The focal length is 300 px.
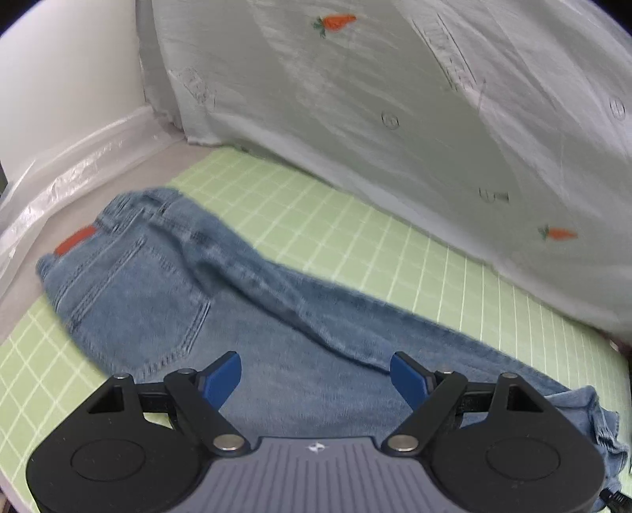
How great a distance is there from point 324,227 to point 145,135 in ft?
1.476

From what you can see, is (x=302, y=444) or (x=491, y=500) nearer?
(x=491, y=500)

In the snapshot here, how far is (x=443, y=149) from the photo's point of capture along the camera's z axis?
374 mm

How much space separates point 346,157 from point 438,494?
49.8 cm

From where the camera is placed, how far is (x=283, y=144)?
1.604 feet

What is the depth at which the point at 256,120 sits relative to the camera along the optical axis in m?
0.479

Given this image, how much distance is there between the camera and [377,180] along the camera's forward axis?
47.1cm

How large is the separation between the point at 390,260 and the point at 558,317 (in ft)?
1.262

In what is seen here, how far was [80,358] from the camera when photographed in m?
0.237

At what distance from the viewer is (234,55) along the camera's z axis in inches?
15.40

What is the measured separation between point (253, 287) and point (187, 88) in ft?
1.528

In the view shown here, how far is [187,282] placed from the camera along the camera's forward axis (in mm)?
295

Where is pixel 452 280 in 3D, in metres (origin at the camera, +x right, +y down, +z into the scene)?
(0.206, -0.015, 0.422)

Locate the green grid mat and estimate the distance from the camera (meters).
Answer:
[316, 221], 0.433 meters

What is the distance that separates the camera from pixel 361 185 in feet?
1.588

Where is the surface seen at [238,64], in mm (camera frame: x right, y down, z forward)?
(-140, -403, 403)

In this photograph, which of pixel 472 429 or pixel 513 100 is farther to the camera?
pixel 513 100

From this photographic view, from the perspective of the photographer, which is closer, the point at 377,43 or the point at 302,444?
the point at 302,444
